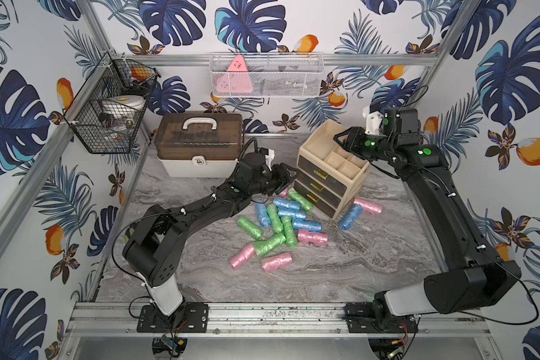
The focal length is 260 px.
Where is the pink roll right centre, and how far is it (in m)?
(318, 239), 0.887 m
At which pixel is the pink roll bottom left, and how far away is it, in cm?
(249, 250), 87.5 cm
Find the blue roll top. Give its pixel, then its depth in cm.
(280, 203), 96.8 cm
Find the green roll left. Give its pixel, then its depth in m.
(243, 222), 0.933 m
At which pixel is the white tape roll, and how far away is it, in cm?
(129, 103), 82.6 cm
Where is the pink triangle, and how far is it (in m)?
(237, 81), 0.910 m
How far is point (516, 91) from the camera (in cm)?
67.1
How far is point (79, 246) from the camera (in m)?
0.800
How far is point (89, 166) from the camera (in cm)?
79.2
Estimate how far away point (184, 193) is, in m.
1.036
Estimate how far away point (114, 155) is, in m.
1.008
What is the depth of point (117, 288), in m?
0.819
